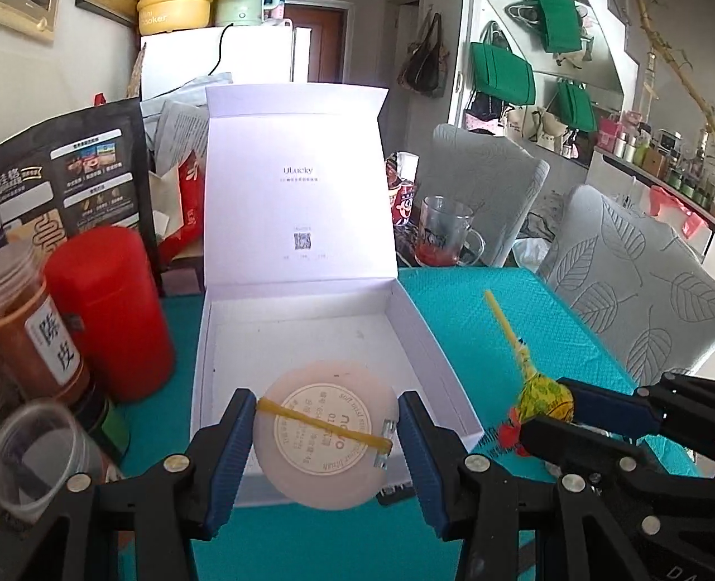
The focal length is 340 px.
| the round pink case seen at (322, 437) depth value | 0.106 metres |
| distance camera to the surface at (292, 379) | 0.118 metres |
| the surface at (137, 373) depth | 0.260 metres |
